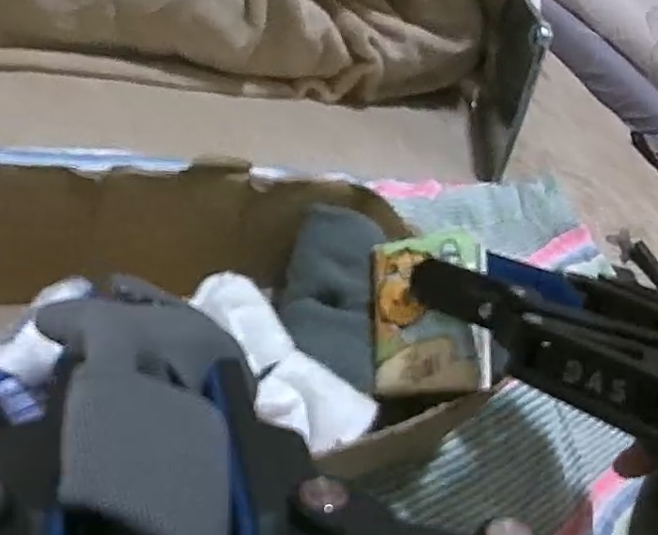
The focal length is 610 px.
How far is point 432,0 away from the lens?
579mm

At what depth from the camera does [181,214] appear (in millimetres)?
239

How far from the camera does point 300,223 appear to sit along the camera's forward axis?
0.279 meters

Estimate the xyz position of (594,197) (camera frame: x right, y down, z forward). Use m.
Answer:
(0.348, -0.080, 0.729)

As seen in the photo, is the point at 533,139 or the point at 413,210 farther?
the point at 533,139

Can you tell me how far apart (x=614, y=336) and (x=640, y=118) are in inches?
44.50

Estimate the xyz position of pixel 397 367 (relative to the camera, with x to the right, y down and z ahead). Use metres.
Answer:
(0.029, 0.040, 0.245)

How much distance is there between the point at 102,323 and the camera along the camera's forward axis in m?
0.108

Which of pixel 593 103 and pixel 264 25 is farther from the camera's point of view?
pixel 593 103

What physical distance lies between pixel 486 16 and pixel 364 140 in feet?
0.932

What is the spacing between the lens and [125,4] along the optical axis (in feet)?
1.275

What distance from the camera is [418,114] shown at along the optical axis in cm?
63.9

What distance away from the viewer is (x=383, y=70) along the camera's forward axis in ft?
1.823

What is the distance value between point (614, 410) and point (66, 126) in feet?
1.142

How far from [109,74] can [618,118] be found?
1035 mm

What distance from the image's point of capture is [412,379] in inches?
9.53

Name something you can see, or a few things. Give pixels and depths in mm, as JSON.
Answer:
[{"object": "cardboard box", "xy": [52, 207], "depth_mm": 203}, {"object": "pack", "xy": [422, 325], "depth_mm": 243}, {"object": "grey cloth", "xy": [333, 280], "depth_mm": 259}]

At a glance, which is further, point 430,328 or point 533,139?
point 533,139
